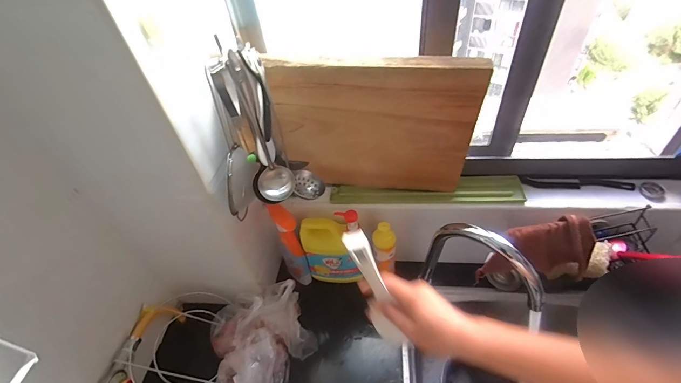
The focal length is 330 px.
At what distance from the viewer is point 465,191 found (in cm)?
77.1

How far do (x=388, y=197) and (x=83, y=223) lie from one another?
0.642 metres

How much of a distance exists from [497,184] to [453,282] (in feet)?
0.921

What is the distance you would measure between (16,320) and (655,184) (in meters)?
1.242

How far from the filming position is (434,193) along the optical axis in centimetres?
75.7

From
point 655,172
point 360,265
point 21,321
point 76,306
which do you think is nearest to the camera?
point 360,265

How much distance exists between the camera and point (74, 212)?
0.633m

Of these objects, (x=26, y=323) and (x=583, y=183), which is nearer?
(x=26, y=323)

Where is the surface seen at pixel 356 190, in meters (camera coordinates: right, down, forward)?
(0.039, -0.003, 0.795)

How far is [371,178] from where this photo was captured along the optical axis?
0.772m

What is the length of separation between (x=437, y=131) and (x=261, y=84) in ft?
1.117

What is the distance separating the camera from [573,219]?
599 millimetres

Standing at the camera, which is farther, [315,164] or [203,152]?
[315,164]

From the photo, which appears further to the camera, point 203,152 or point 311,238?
point 311,238

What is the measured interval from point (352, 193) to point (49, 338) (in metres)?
0.631

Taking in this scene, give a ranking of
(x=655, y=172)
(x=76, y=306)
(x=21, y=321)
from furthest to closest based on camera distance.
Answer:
(x=655, y=172), (x=76, y=306), (x=21, y=321)

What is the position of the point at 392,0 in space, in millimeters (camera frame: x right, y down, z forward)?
(94, -349, 596)

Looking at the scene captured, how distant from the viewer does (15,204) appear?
545 mm

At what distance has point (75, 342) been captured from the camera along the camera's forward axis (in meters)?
0.609

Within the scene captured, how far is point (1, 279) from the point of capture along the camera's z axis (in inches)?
19.84

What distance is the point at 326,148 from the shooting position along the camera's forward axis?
0.708 m

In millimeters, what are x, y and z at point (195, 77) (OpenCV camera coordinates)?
(-235, -184, 526)

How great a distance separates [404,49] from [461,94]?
6.79 inches
